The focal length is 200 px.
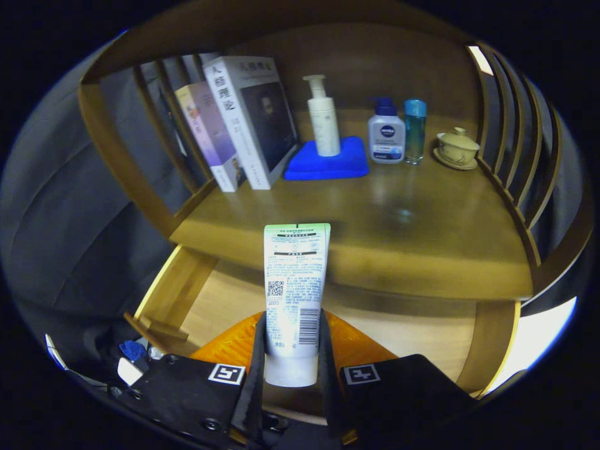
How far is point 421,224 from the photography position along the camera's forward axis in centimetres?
22.4

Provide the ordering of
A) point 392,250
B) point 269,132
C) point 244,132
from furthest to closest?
point 269,132
point 244,132
point 392,250

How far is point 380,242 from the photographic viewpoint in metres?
0.219

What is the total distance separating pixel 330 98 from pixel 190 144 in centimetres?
26.5

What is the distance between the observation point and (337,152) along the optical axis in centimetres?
35.4

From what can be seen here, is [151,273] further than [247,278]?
Yes

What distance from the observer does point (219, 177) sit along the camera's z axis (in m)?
0.339

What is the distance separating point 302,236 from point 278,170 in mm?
259

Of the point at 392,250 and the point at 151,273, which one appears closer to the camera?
the point at 392,250

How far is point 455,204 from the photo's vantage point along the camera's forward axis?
9.18 inches

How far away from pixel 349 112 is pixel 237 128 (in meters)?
0.254

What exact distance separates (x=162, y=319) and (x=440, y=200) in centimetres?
48.1

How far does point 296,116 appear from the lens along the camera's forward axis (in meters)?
0.402

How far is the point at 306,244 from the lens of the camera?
0.418 ft

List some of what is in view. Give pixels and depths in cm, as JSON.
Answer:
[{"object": "pump bottle", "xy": [324, 119], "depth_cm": 30.6}, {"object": "blue cloth", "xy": [327, 164], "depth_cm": 32.5}, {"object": "open drawer", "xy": [217, 300], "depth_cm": 32.2}, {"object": "white bottle", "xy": [386, 134], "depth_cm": 28.9}, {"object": "blue bottle", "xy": [415, 130], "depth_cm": 27.0}, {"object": "counter", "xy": [392, 237], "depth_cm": 21.9}]

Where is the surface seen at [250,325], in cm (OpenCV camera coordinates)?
(-3.1, 7.3, 11.3)

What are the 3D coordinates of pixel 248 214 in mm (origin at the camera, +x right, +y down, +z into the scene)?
(-78, -20, 305)

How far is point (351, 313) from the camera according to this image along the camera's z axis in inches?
10.30
